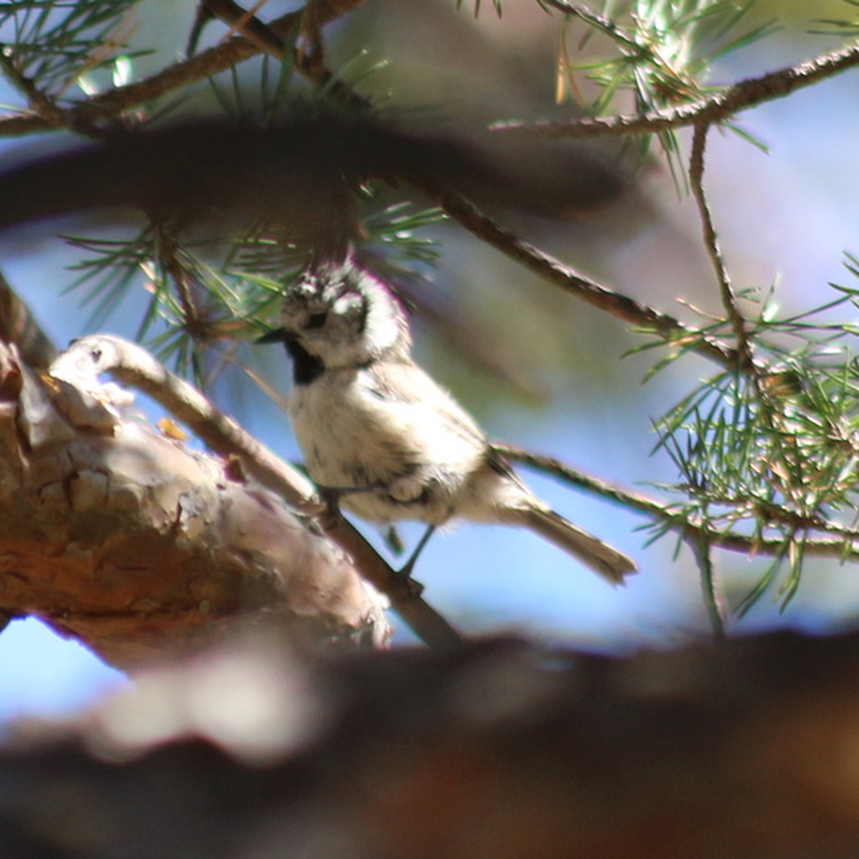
[INFO] the crested tit at 400,421 width, estimated: 4.2 cm.
[INFO] the crested tit at 400,421 z-depth: 49.2 cm.
[INFO] spatial distance the crested tit at 400,421 to the thin twig at 250,463: 7.8 cm.
[INFO] the thin twig at 250,463 observed depth: 42.3 cm.
[INFO] real length of the crested tit at 400,421: 11.8 cm.
